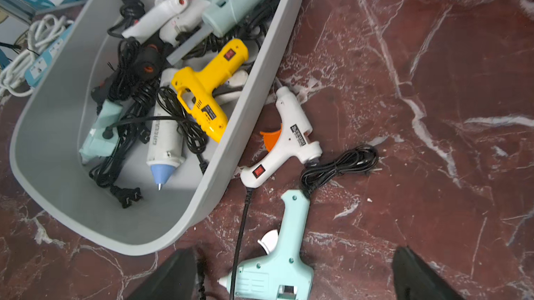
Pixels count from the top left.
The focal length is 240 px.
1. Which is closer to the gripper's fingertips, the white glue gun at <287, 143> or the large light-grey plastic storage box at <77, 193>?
the white glue gun
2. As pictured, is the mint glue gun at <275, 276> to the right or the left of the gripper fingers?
left
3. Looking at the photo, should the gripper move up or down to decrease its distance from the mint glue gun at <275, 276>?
down
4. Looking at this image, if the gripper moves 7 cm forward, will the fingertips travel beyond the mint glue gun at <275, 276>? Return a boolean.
false
